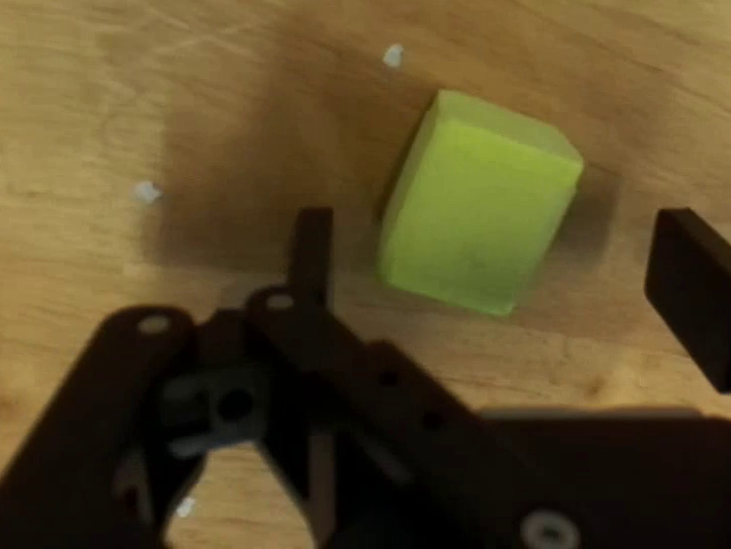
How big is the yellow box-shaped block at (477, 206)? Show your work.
Physical span ≈ 4.2 cm
Opposite edges: (438, 301), (517, 112)
Apparent span = √((517 − 438)² + (301 − 112)²) = 205 px
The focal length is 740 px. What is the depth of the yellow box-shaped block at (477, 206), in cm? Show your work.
Depth = focal length × physical span ÷ apparent span = 740 × 4.2 ÷ 205 = 15.2 cm
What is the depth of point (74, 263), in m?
0.161
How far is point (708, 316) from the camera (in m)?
0.138
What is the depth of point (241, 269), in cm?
16.6
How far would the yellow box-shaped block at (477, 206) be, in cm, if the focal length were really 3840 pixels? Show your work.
Depth = focal length × physical span ÷ apparent span = 3840 × 4.2 ÷ 205 = 78.7 cm
